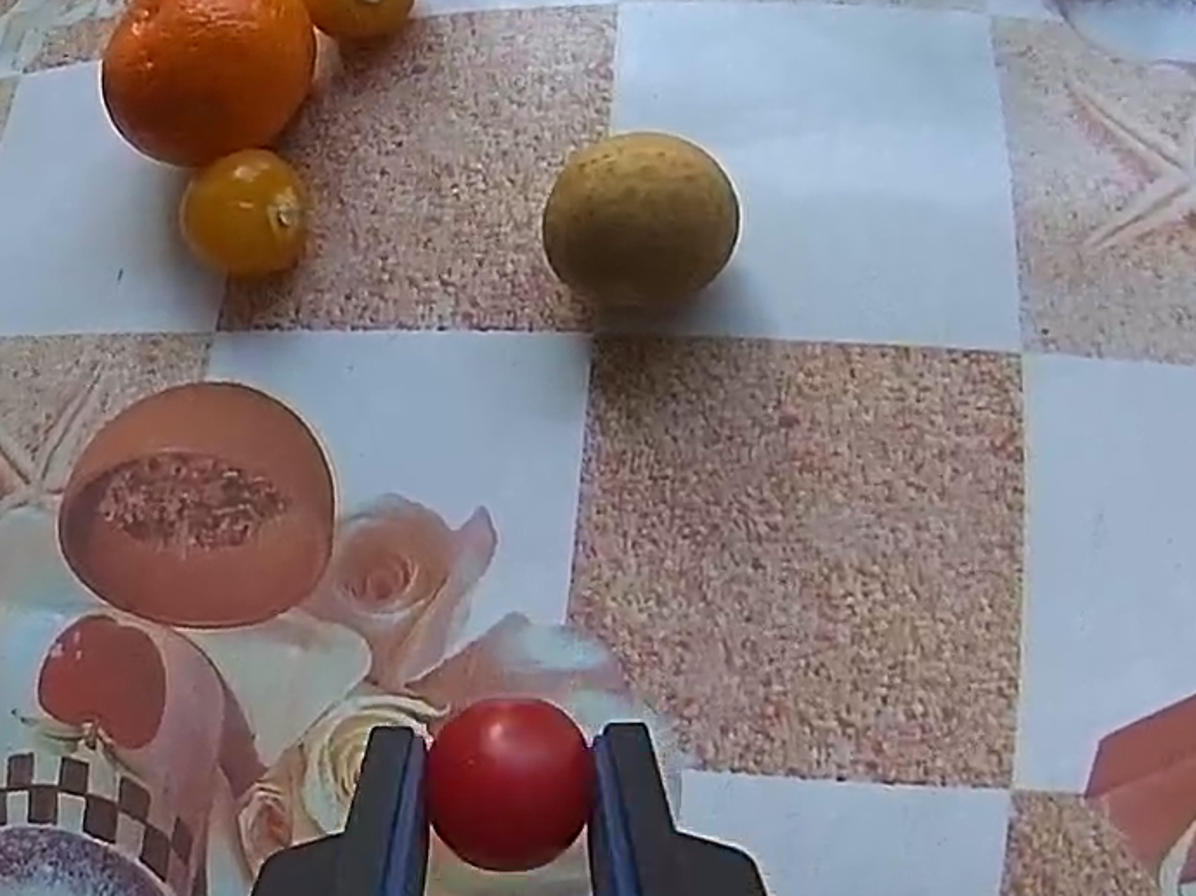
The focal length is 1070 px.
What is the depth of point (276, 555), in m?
0.165
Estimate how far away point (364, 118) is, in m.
0.180
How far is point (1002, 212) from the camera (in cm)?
14.9
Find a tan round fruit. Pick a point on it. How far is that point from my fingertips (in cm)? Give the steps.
Where the fingertips would meet: pixel (509, 787), depth: about 12.9 cm
Tan round fruit: pixel (638, 222), depth: about 13.9 cm
Ahead = object depth - fingertip depth = 13.9 - 12.9 = 1.0 cm
Right of the fingertips: about 1.7 cm
Down from the fingertips: about -7.3 cm
Straight-line distance = sqrt(ahead^2 + right^2 + down^2) = sqrt(1.0^2 + 1.7^2 + (-7.3)^2) = 7.6 cm
